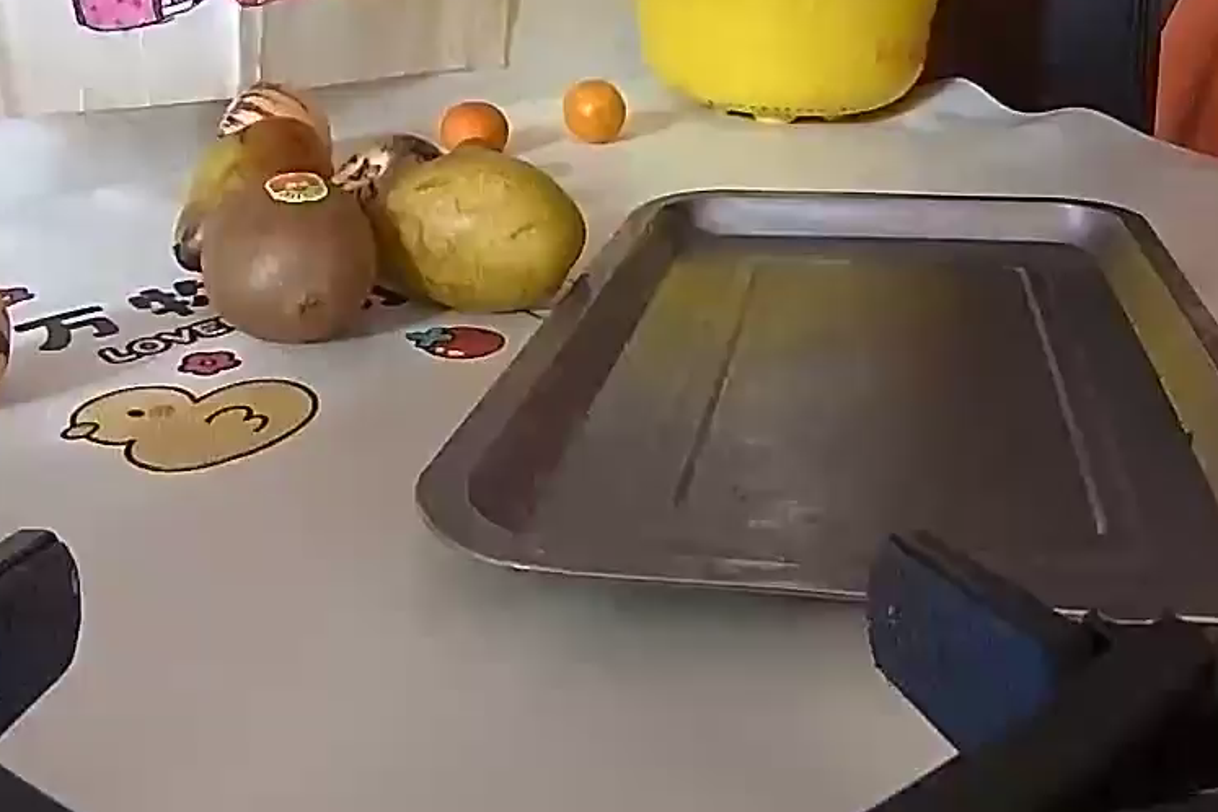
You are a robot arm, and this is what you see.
If a tool sweeps the yellow-green fruit at pixel (480,230) rightward in the camera image, does the yellow-green fruit at pixel (480,230) get closer to the brown kiwi? Answer: no
Moving from the yellow-green fruit at pixel (480,230) to the brown kiwi, does the horizontal pixel coordinate increase? Answer: no
